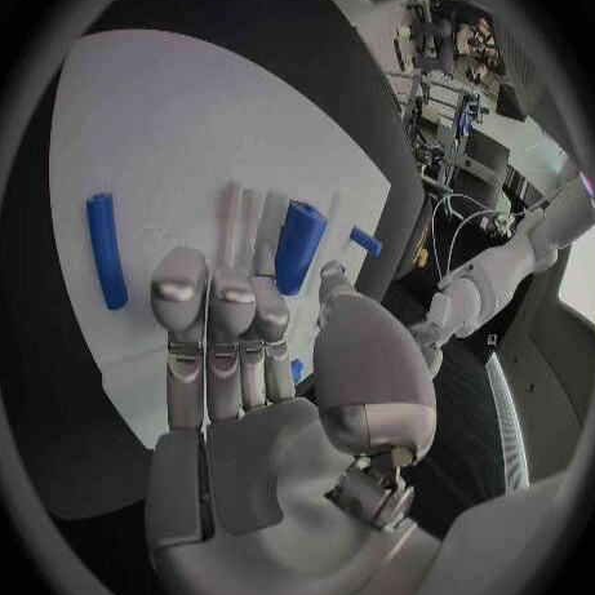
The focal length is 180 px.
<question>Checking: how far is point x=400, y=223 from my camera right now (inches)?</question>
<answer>15.9 in</answer>
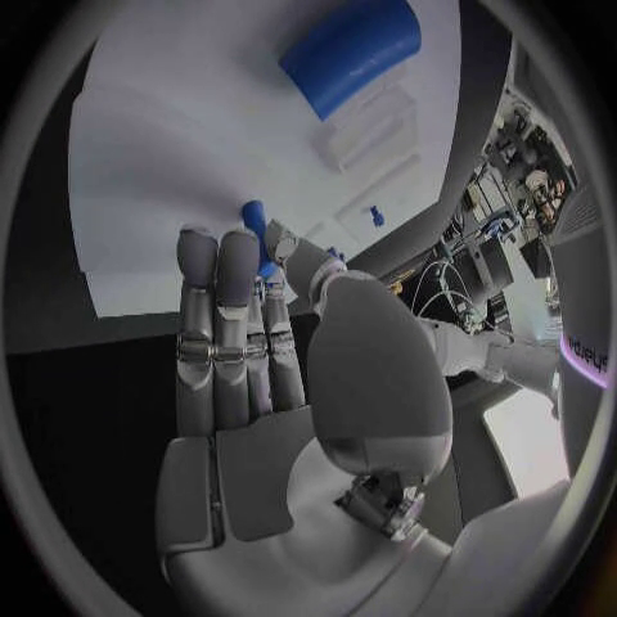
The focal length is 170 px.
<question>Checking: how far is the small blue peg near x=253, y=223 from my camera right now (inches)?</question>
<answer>4.3 in</answer>
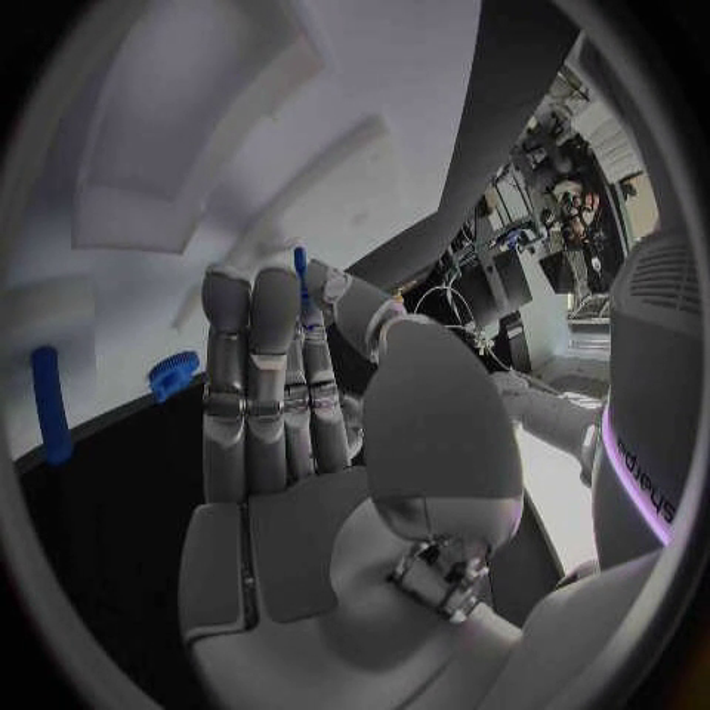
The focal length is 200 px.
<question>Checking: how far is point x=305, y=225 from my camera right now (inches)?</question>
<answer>4.5 in</answer>
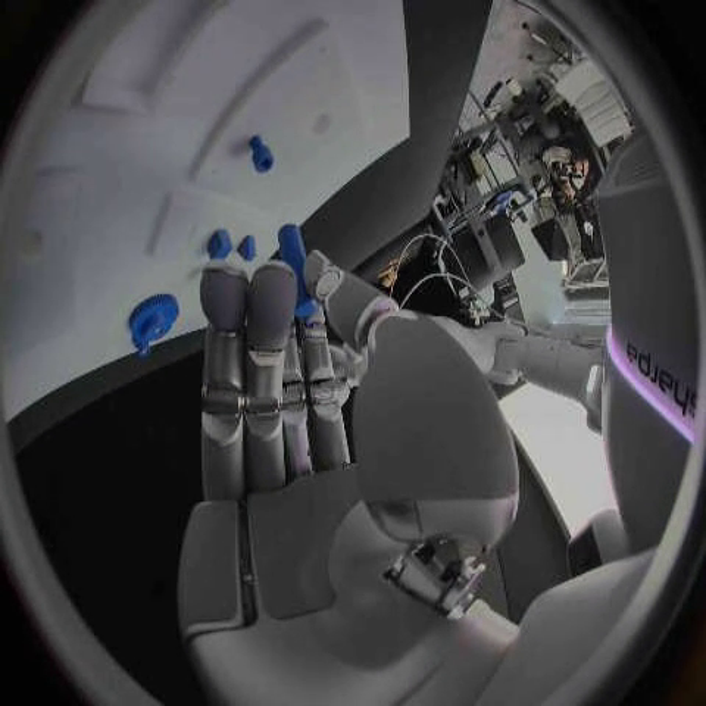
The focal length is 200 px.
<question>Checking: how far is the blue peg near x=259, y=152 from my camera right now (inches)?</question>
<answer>3.6 in</answer>
